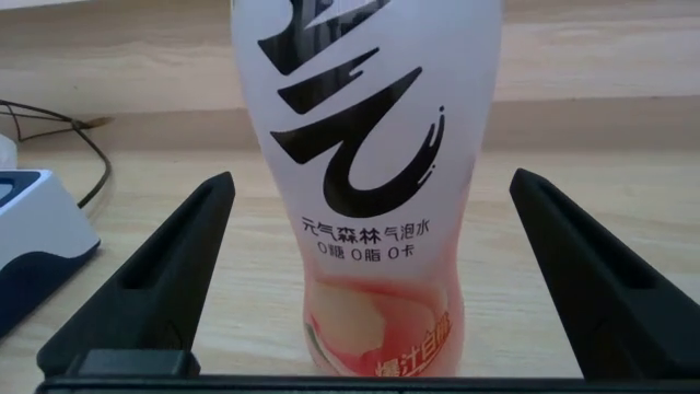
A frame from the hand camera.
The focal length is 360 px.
Q: The surface at x=625, y=338 — depth?
A: Approx. 71 mm.
Q: Please tell me the depth of the surface at x=238, y=158 as seen from the camera.
A: Approx. 388 mm.
Q: Find which of the surface at x=46, y=182 and the surface at x=434, y=79 lies farther from the camera.
A: The surface at x=46, y=182.
Q: How far off is the surface at x=424, y=59 from whoever took this picture?
A: Approx. 65 mm.
Q: Distance from camera to the surface at x=246, y=30: does it exceed 100 mm? Answer yes or no.
A: No.
Q: distance from camera to the surface at x=182, y=339?
A: Approx. 84 mm.
Q: In the actual world, the surface at x=182, y=339 is how far from the surface at x=246, y=30?
A: Approx. 70 mm.
